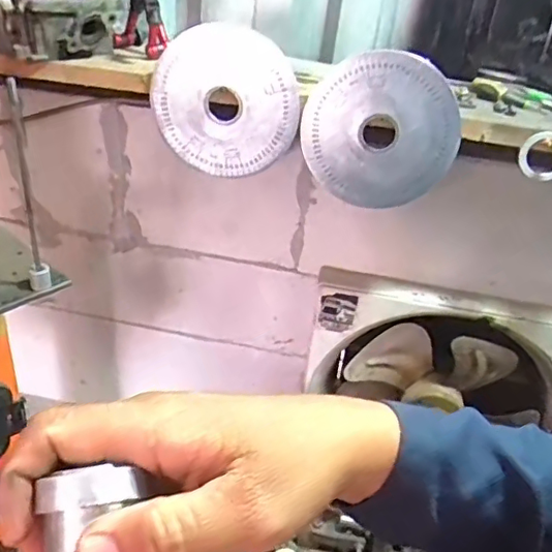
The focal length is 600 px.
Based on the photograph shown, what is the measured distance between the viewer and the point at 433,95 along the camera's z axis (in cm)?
61.5

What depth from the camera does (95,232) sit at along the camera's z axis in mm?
884

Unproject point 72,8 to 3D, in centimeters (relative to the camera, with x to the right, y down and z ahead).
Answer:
(-22.3, -29.4, 65.9)

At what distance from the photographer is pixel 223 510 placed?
0.210 meters

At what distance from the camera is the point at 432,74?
0.607m

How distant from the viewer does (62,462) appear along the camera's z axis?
0.747 feet

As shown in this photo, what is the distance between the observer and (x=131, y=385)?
102.0 centimetres

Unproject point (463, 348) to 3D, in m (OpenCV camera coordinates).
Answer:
(0.261, 0.101, 0.832)

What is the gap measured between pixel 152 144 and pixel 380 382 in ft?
1.608

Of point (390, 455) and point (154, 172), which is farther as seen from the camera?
point (154, 172)

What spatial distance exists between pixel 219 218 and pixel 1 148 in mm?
330

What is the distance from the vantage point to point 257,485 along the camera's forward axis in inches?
8.67

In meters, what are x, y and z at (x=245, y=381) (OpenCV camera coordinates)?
(-0.050, 0.175, 0.987)

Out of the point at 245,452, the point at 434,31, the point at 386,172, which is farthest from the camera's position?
the point at 434,31

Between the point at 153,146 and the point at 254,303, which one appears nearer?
the point at 153,146

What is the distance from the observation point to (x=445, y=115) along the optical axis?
0.620 m

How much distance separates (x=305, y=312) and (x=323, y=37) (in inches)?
15.13

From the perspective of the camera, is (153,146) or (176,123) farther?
(153,146)

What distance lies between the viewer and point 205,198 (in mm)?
835

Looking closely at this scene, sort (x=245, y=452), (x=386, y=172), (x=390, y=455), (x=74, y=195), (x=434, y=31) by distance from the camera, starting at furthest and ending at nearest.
(x=74, y=195)
(x=434, y=31)
(x=386, y=172)
(x=390, y=455)
(x=245, y=452)

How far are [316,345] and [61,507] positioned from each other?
2.097ft

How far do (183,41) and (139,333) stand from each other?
1.637 ft

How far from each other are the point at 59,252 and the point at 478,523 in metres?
0.772
